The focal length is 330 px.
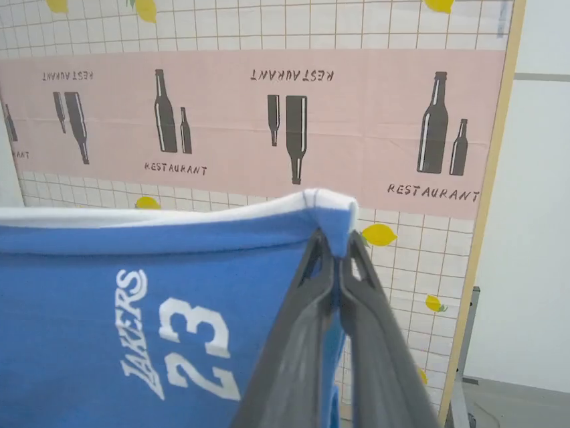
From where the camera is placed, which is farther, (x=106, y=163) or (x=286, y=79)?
(x=106, y=163)

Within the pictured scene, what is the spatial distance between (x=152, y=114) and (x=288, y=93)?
0.33 meters

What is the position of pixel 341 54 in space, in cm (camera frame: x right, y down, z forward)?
(10.5, -29.5, 59.9)

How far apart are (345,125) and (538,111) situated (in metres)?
0.42

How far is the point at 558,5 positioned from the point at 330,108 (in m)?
0.50

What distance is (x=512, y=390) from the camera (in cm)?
84.4

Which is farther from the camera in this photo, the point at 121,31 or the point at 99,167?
the point at 99,167

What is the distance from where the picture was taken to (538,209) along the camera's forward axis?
68.8cm

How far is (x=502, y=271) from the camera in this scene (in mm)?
761

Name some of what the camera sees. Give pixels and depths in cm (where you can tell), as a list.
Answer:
- wall panel [298,120]: 66.9 cm
- shorts [63,302]

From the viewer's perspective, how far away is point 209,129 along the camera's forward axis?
74.8 centimetres

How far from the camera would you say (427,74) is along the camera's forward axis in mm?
551

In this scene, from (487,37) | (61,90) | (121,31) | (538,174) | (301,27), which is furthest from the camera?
(61,90)

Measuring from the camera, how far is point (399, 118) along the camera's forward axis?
1.943 ft

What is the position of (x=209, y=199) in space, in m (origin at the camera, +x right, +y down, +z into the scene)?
(-0.176, -0.033, 0.808)

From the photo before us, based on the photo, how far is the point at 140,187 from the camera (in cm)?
87.1

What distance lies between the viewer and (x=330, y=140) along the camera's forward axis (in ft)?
2.15

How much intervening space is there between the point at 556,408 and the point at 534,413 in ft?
0.22
